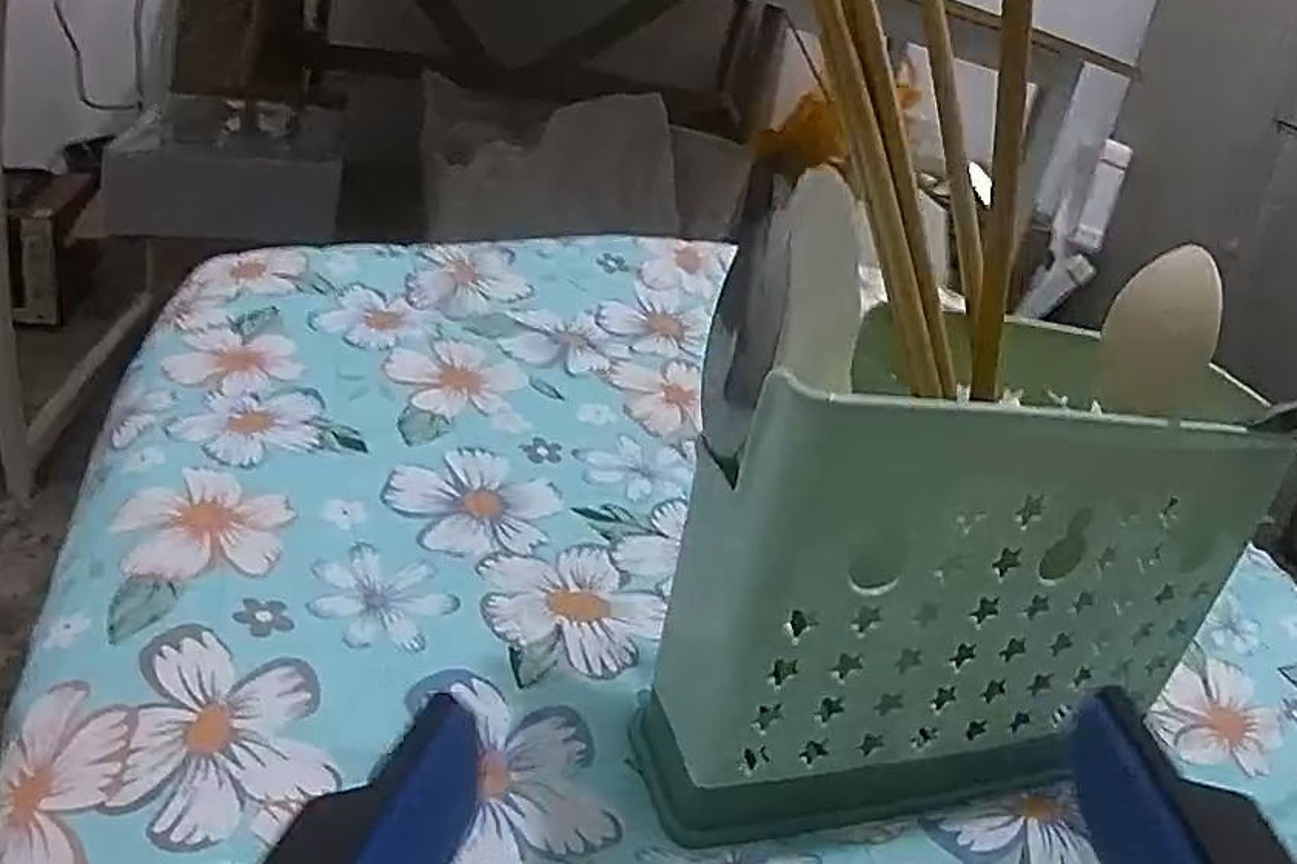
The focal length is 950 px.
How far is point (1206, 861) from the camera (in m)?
0.081
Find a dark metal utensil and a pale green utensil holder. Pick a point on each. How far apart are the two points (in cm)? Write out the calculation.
Dark metal utensil: at (737, 348), depth ≈ 22.2 cm
Pale green utensil holder: at (960, 595), depth ≈ 23.8 cm
Offset in the image plane ≈ 8.3 cm
Depth offset = 23.8 - 22.2 = 1.6 cm
Distance = √(offset in the image plane² + depth offset²) = √(8.3² + 1.6²) = 8.5 cm
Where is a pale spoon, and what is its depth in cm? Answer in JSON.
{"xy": [1160, 318], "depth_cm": 24.0}
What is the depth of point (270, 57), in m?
1.375
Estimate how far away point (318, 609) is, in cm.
27.5
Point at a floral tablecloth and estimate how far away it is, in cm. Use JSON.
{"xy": [282, 564], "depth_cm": 28.5}
